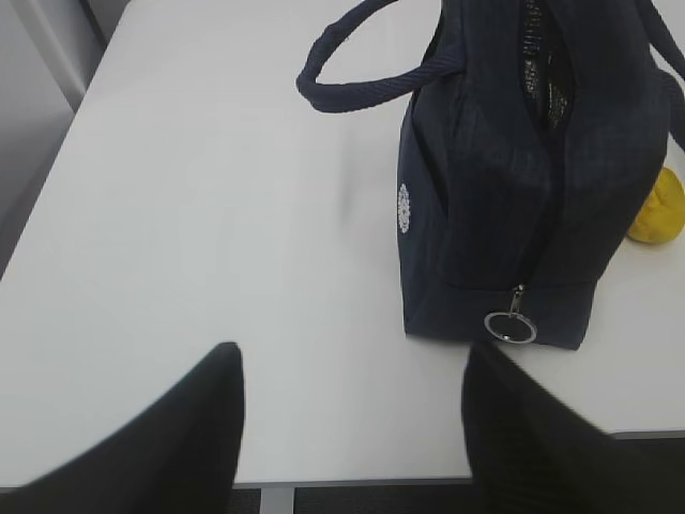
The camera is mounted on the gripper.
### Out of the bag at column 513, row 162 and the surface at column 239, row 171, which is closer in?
Should be the bag at column 513, row 162.

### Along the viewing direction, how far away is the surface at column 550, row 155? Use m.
About 0.234 metres from the camera.

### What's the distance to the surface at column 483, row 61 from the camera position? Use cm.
24.1 centimetres.

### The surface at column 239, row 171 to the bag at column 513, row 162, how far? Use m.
About 0.293 metres.

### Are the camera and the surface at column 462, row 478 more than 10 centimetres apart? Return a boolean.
True

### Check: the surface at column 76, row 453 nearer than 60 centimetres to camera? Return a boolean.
True

